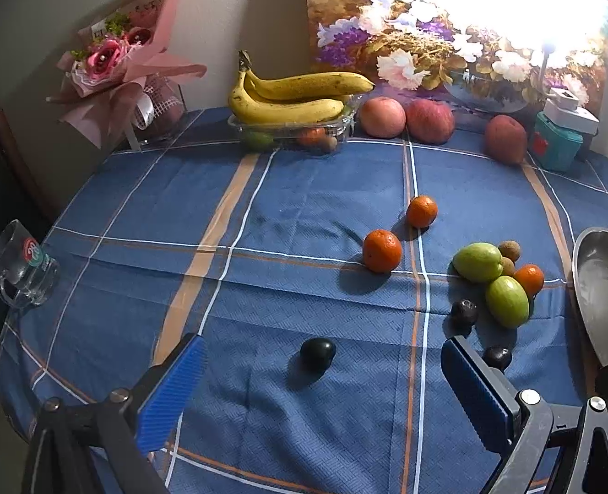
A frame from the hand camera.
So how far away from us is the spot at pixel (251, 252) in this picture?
29.8 cm, roughly.
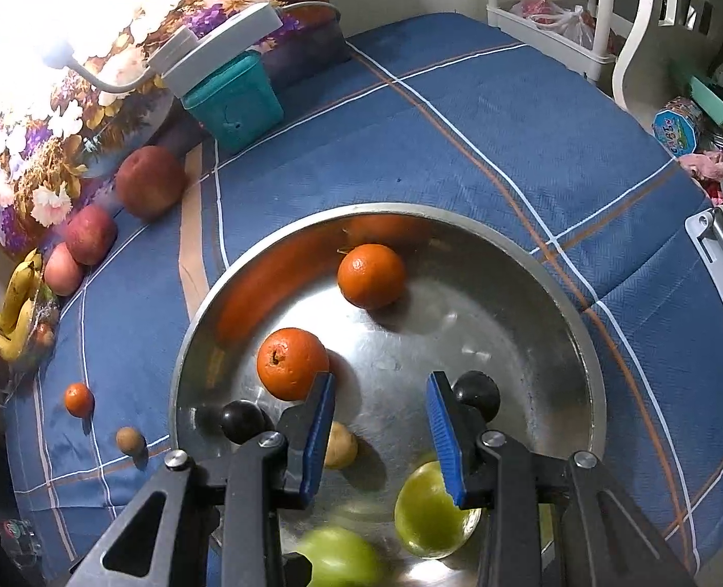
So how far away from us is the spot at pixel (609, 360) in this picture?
13.5 cm, roughly.
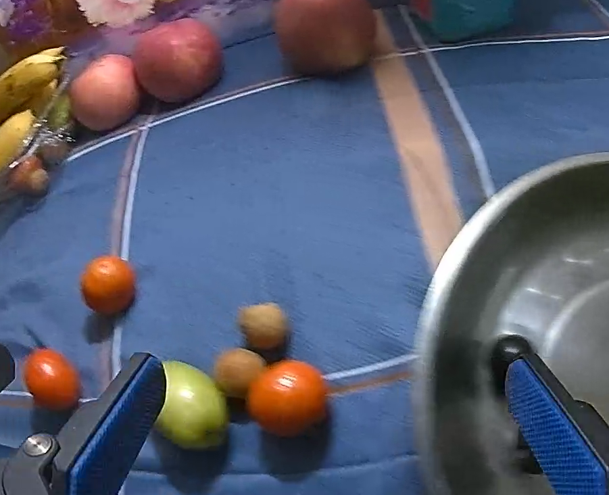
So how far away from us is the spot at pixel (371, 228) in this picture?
22.7 cm, roughly.
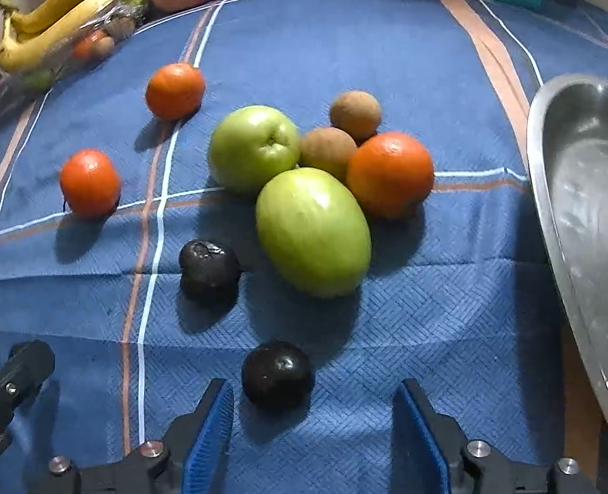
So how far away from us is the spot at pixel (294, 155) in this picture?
12.7 cm, roughly.
